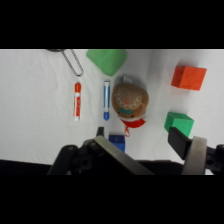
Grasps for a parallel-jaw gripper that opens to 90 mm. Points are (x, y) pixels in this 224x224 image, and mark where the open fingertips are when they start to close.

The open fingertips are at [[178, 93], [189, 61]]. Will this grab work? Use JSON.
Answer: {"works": true}

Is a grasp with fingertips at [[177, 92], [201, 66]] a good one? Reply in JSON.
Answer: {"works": true}

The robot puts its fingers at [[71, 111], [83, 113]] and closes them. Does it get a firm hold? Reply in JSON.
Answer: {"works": true}

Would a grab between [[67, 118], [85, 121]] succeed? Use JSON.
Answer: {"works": false, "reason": "off_balance"}

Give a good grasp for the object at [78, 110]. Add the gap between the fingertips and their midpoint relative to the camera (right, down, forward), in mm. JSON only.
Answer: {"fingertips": [[72, 97], [83, 103]], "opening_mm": 40, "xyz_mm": [-108, -42, 382]}

